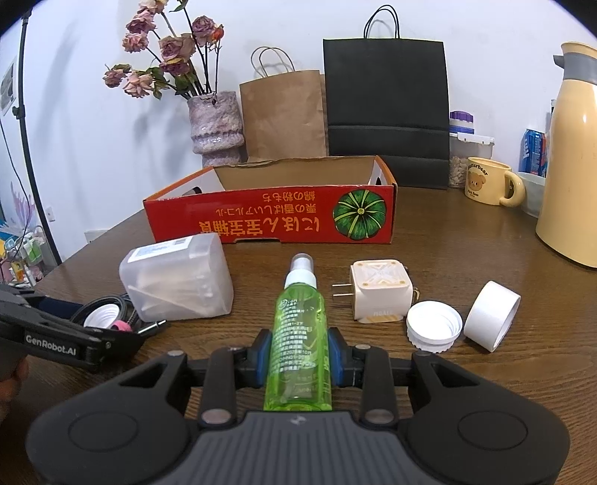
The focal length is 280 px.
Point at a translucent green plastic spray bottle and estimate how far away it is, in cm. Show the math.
Location: (299, 336)
Edge pixels: (272, 332), (327, 332)
Size in the image = 327 - 272 = 55 px
True size ≈ 2.5 cm
Distance from the camera = focal length · true size / size in the image = 280 · 2.5 / 55 = 12.7 cm
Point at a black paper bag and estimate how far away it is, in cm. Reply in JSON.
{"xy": [386, 112], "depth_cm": 47.1}
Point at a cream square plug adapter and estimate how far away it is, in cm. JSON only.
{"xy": [381, 291], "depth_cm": 18.8}
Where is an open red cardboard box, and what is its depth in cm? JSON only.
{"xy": [269, 216], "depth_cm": 31.7}
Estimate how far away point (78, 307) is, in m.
0.218
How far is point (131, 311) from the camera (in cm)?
21.4
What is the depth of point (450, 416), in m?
0.051
